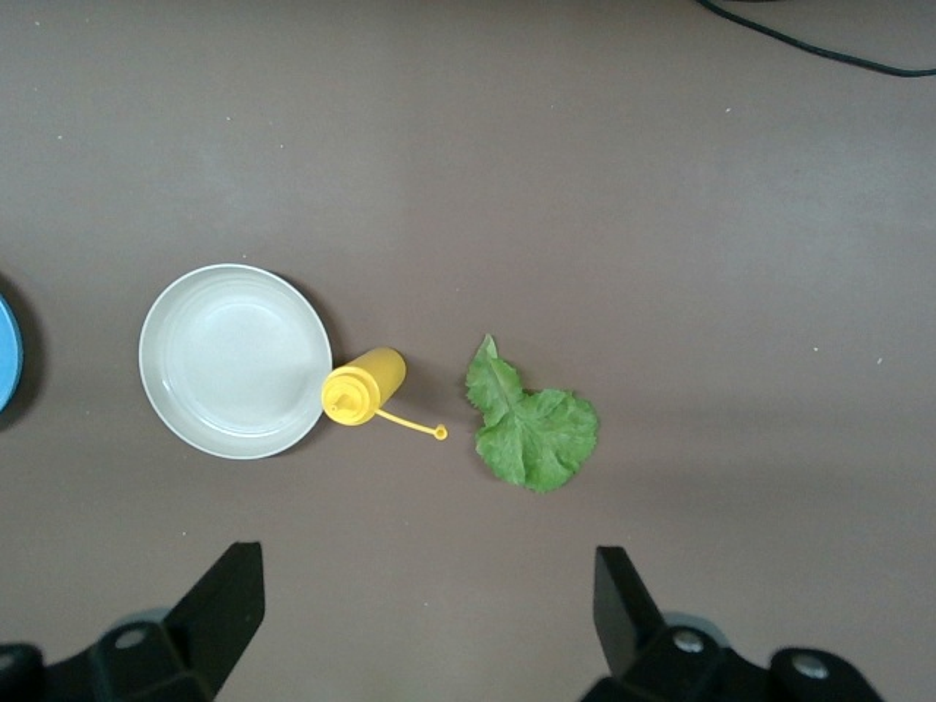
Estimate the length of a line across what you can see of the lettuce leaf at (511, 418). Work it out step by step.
Physical span ≈ 14.1 cm
Endpoints: (468, 389), (581, 464)
Apparent span = √((581 − 468)² + (464 − 389)²) = 136 px
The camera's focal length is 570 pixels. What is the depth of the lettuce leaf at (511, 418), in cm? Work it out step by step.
Distance = focal length × physical span / apparent span = 570 × 14.1 / 136 = 59.1 cm
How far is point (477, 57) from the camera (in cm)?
53.6
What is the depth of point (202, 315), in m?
0.576
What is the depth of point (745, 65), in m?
0.527
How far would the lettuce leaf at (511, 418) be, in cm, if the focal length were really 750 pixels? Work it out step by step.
Distance = focal length × physical span / apparent span = 750 × 14.1 / 136 = 77.8 cm
